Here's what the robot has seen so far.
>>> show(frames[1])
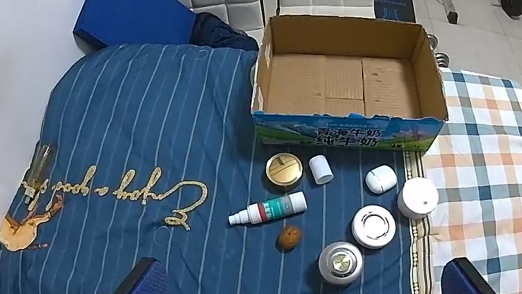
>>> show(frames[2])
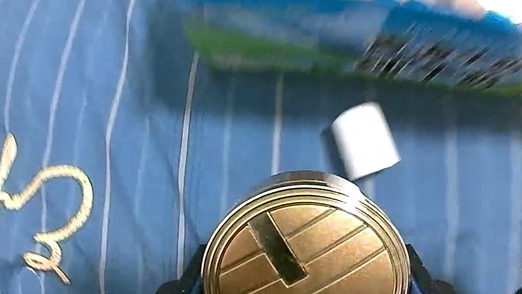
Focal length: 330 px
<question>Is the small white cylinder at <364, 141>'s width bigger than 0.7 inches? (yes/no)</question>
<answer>yes</answer>
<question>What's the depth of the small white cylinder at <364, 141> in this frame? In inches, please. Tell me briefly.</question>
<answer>The camera is 8.5 inches from the small white cylinder at <364, 141>.</answer>
